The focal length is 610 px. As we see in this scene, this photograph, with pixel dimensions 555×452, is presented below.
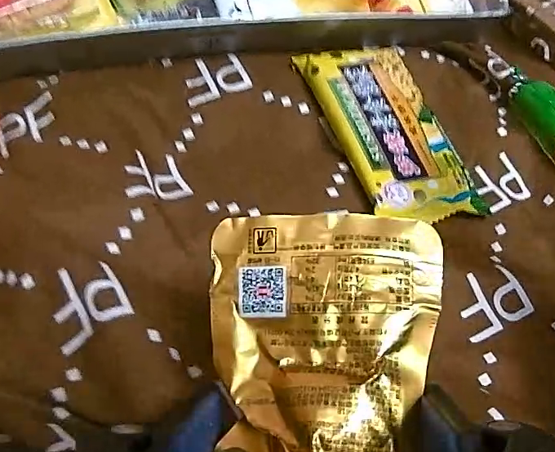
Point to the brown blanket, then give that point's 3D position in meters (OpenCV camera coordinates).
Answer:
(83, 309), at (-0.067, 0.028, 0.200)

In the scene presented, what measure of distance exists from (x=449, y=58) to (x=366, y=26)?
0.180 ft

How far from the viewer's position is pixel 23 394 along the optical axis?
0.598 feet

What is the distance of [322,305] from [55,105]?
0.587ft

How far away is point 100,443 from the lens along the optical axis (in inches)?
3.71

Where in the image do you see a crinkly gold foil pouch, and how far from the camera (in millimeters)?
[328,333], 144 millimeters

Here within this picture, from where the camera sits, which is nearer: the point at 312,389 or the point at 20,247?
the point at 312,389

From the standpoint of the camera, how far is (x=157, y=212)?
227mm

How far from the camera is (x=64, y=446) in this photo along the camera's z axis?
172 mm

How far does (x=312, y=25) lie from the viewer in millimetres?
285

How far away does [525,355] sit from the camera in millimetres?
214

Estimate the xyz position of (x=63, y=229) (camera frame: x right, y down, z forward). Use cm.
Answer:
(-8.1, 0.1, 21.7)

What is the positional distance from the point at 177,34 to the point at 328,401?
0.197m

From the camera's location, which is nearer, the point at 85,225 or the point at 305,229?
the point at 305,229

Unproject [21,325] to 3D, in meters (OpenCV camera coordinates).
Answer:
(-0.091, 0.034, 0.198)

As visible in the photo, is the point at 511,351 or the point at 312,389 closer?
the point at 312,389

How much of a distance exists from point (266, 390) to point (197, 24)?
185mm

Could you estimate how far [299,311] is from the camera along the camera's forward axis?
5.80 inches

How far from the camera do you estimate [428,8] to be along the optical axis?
0.334m
